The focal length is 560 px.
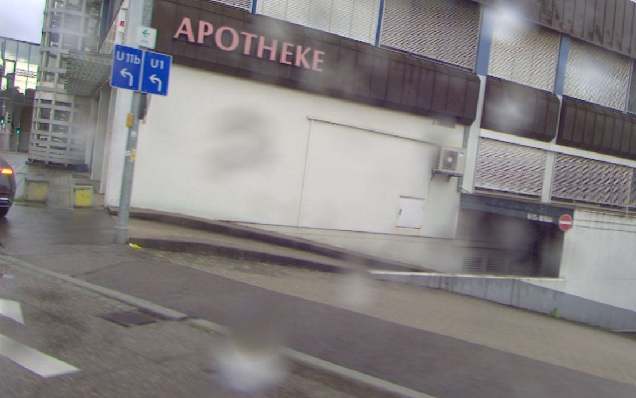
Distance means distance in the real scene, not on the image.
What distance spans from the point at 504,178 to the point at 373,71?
19.3 ft

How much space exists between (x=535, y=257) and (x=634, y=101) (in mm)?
7505

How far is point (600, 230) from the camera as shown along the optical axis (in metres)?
13.5

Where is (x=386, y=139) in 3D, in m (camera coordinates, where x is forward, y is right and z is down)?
(16.01, 1.99, -1.65)

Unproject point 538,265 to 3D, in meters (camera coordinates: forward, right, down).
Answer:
(18.56, 7.61, 2.20)

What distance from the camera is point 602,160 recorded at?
63.8 ft

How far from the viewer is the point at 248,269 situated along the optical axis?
9.03 m

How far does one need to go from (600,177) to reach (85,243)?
58.0 ft

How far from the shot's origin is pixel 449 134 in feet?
55.4

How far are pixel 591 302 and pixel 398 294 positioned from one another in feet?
23.8

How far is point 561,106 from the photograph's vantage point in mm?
18544

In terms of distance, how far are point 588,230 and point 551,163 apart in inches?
229

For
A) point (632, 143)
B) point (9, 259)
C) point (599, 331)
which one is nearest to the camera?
point (9, 259)

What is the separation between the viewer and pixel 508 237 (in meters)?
18.2

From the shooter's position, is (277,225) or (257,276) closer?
(257,276)

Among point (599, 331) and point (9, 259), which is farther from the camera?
point (599, 331)

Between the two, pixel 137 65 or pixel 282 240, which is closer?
pixel 137 65

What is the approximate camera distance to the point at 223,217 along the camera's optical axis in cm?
1435

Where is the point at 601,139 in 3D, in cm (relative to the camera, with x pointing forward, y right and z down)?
(1913, 1021, -208)

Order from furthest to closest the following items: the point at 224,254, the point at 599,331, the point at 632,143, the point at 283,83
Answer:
1. the point at 632,143
2. the point at 283,83
3. the point at 599,331
4. the point at 224,254

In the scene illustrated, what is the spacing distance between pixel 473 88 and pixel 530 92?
240 cm

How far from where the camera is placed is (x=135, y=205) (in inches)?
532

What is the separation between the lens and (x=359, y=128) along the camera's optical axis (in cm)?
1562
